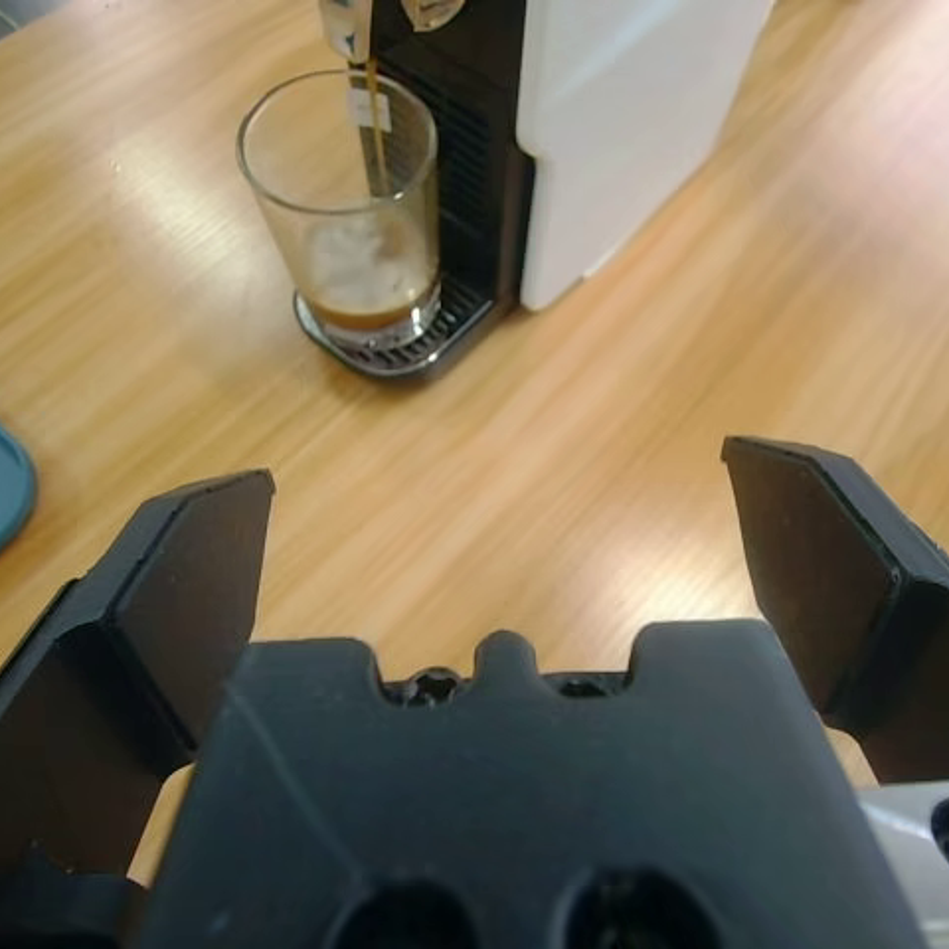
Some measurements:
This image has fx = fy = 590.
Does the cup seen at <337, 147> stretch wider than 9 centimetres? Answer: nope
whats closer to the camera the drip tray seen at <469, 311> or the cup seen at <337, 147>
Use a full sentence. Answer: When the drip tray seen at <469, 311> and the cup seen at <337, 147> are compared by distance to the camera, the closer is the cup.
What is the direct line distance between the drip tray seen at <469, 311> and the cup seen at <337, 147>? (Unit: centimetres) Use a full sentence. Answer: The actual distance between the drip tray seen at <469, 311> and the cup seen at <337, 147> is close to 9 centimetres.
